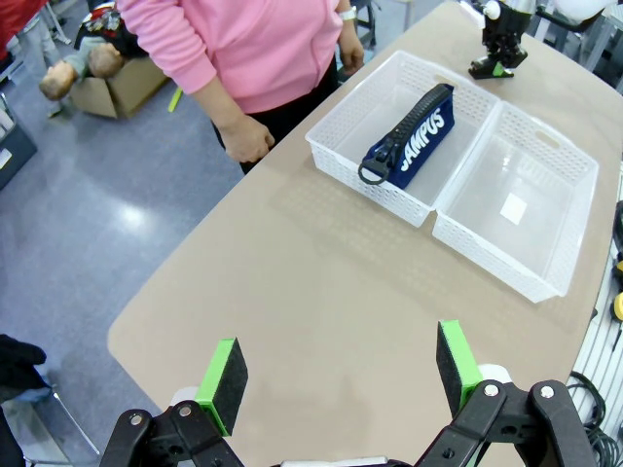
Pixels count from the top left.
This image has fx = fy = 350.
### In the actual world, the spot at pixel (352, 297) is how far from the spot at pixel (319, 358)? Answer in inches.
4 in

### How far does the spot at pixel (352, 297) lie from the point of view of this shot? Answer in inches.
19 in

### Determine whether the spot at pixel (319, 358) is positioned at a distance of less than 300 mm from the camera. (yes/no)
no

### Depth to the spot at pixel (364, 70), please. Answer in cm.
67 cm

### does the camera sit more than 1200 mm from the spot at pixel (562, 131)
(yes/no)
no

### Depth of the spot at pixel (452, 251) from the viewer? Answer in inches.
19 in

